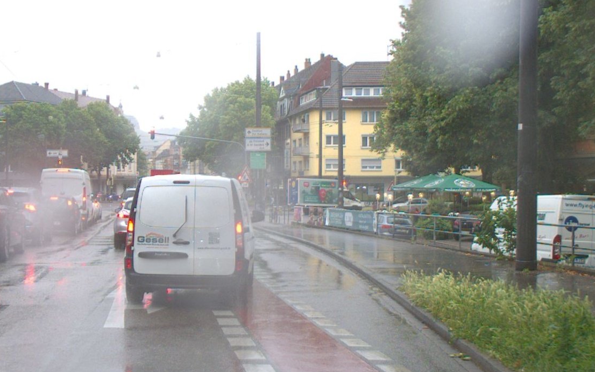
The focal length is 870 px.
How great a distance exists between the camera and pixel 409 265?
44.9 ft

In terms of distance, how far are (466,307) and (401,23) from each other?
5713cm

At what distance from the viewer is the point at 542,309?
879 centimetres

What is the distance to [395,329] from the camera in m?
10.4

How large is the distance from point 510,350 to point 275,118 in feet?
166

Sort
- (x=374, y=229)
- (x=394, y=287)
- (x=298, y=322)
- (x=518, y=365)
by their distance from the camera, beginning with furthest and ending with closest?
(x=374, y=229)
(x=394, y=287)
(x=298, y=322)
(x=518, y=365)

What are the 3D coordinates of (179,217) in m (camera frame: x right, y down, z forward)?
(-1.57, 0.40, 11.49)

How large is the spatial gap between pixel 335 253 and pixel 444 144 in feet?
39.7

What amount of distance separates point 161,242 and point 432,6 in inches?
1118

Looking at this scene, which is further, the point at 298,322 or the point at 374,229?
the point at 374,229

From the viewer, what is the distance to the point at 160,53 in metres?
57.5

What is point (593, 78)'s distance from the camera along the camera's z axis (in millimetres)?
27674

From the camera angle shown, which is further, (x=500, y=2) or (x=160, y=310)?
(x=500, y=2)

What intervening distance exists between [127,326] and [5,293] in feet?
11.6

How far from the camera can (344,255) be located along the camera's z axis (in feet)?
71.0

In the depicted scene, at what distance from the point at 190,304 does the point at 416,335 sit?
3.15 m

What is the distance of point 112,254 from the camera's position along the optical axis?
1139 centimetres

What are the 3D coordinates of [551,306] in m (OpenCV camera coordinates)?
(2.61, 1.19, 9.20)

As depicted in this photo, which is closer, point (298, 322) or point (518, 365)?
point (518, 365)

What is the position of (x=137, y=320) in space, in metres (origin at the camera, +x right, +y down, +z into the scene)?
(-2.01, 1.61, 10.80)

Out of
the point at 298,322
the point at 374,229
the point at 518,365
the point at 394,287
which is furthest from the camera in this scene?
the point at 374,229

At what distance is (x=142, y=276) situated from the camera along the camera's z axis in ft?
37.4

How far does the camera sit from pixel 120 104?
37.2 feet
